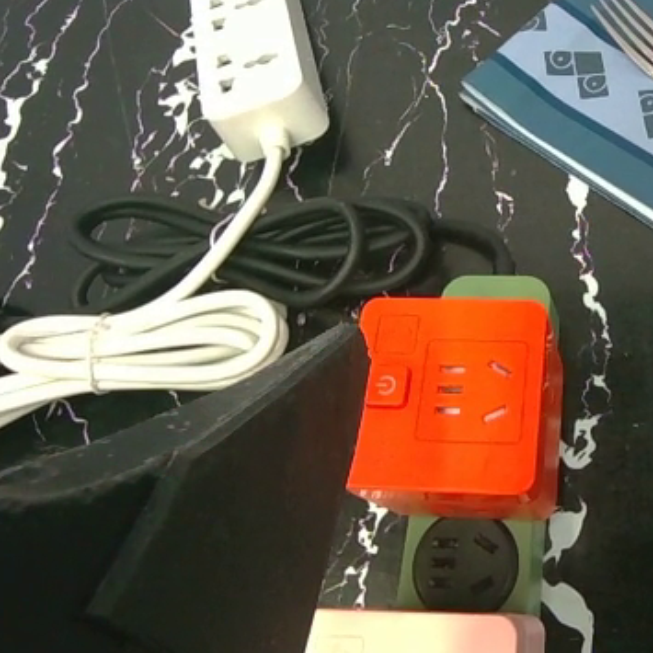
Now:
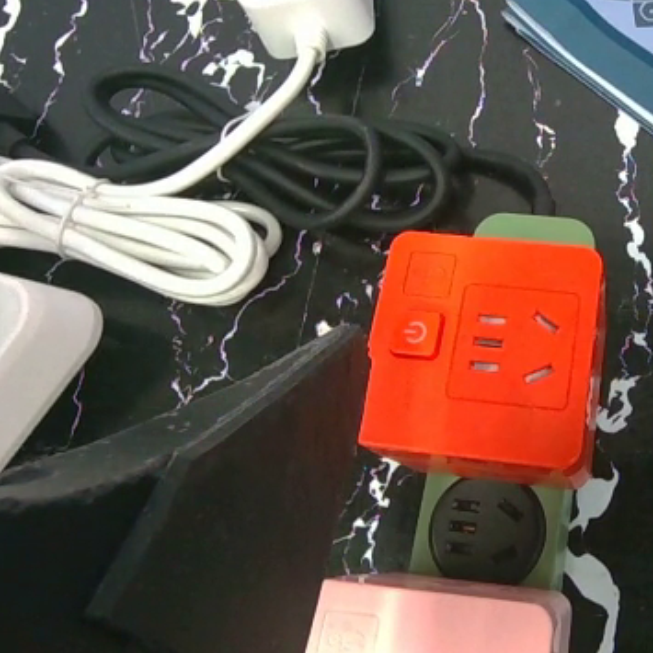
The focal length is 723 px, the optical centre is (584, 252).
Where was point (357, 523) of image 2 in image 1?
[349, 571]
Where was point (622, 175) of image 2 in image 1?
[575, 233]
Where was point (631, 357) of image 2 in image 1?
[592, 398]
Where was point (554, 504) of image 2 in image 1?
[526, 537]
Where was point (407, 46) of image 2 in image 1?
[376, 131]
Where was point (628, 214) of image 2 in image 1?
[582, 268]
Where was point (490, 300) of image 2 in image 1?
[450, 353]
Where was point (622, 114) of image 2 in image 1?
[573, 178]
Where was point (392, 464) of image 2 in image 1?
[378, 513]
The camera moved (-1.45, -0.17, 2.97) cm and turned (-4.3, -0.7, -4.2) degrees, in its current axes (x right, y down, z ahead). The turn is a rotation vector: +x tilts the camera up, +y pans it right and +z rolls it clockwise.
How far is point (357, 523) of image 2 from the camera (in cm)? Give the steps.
Same point in image 1: (349, 571)
Lens distortion: small
Corrected for the turn = (349, 571) rotated by (4.3, 0.7, 4.2) degrees = (345, 490)
Shift in y = 490 - 523 = -33 px
Pixels from centre = 490 - 252 = 238 px
Depth = (focal length · move down - pixels from centre · move ahead) / shift = (723 · (-0.17) - 238 · 2.97) / (-33) = (-122.91 - 706.86) / (-33) = -829.77 / (-33) = 25.1 cm
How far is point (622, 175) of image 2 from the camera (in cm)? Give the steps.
Same point in image 1: (575, 233)
Lens distortion: small
Corrected for the turn = (575, 233) rotated by (4.3, 0.7, 4.2) degrees = (587, 178)
Shift in x = 587 - 622 = -35 px
Pixels from centre = 587 - 584 = 3 px
Depth = (focal length · move right - pixels from centre · move ahead) / shift = (723 · (-1.45) - 3 · 2.97) / (-35) = (-1048.35 - 8.91) / (-35) = -1057.26 / (-35) = 30.2 cm
